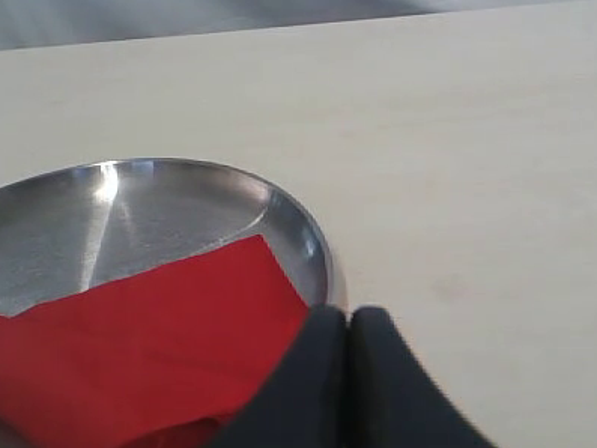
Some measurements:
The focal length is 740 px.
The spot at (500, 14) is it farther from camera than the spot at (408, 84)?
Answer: yes
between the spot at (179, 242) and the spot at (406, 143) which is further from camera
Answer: The spot at (406, 143).
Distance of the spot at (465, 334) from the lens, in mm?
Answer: The spot at (465, 334) sits about 357mm away.
